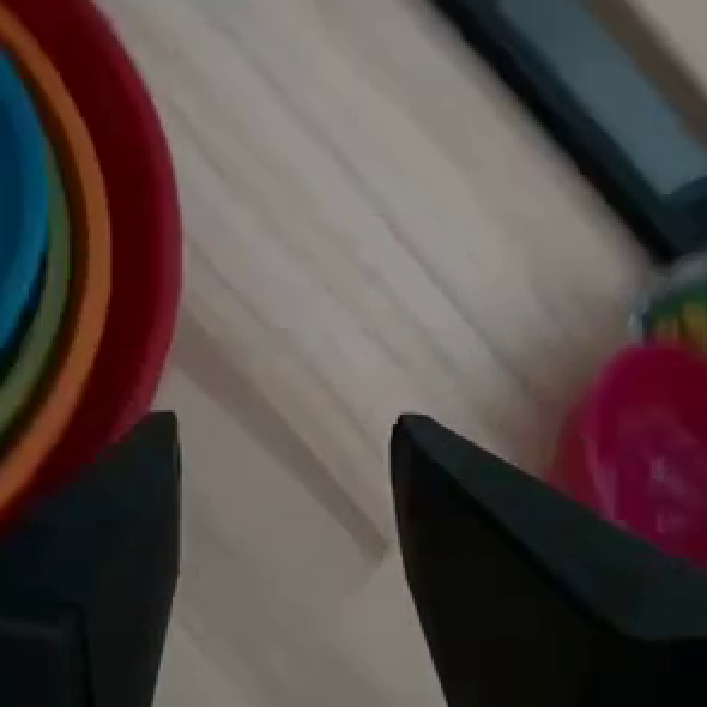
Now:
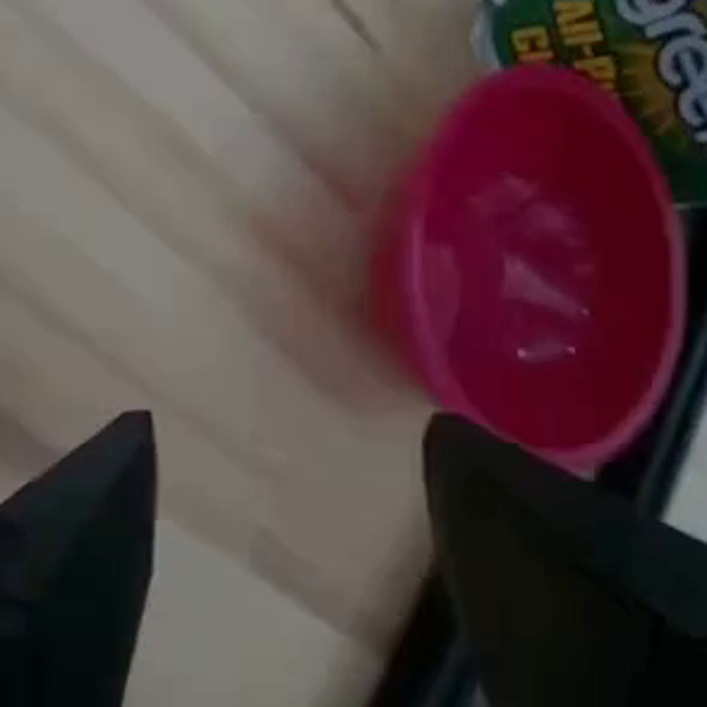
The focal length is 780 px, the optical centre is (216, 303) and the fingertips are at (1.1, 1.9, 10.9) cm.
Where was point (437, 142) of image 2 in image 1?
[601, 386]
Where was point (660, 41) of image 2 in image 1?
out of view
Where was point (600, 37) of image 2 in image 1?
out of view
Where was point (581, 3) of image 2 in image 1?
[699, 308]
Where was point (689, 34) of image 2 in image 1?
out of view
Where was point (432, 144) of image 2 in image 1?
[598, 387]
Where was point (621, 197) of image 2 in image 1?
out of view
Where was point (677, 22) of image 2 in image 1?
out of view
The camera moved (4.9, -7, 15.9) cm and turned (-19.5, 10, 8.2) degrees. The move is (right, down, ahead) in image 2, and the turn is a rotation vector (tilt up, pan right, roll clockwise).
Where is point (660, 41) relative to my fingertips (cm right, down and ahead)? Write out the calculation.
In image 1: out of view, so can't triangulate
Depth: about 22.4 cm
Right of the camera: about 12.9 cm
Down from the camera: about -7.6 cm
Offset = (right, down, depth) - fingertips = (12.9, -7.6, 22.4) - (1.1, 1.9, 10.9) = (11.8, -9.5, 11.5) cm
Is that point where the fingertips would close? no
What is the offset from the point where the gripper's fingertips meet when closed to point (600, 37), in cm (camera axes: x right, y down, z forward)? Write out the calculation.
In image 1: out of view, so can't triangulate
Depth: about 23.5 cm
Right of the camera: about 11.7 cm
Down from the camera: about -8.1 cm
Offset = (right, down, depth) - fingertips = (11.7, -8.1, 23.5) - (1.1, 1.9, 10.9) = (10.6, -10.0, 12.6) cm
Is that point where the fingertips would close? no
